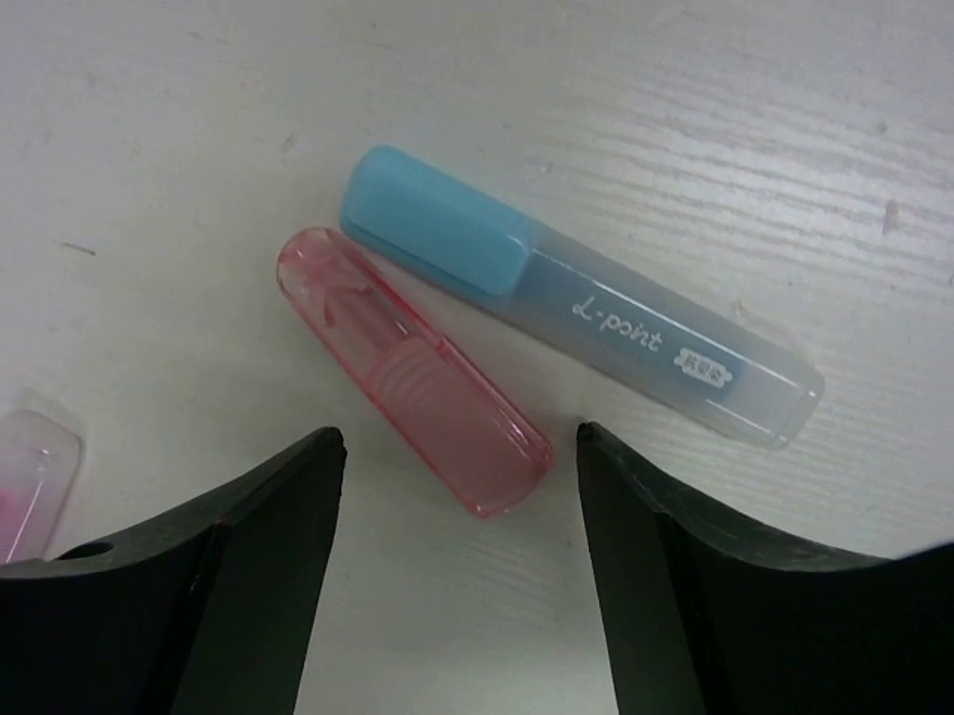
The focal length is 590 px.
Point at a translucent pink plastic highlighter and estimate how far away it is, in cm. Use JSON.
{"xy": [444, 408], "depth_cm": 14.6}
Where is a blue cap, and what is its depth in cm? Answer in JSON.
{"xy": [452, 234], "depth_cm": 13.1}
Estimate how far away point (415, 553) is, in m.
0.164
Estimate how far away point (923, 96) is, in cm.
12.8
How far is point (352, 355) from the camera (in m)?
0.146
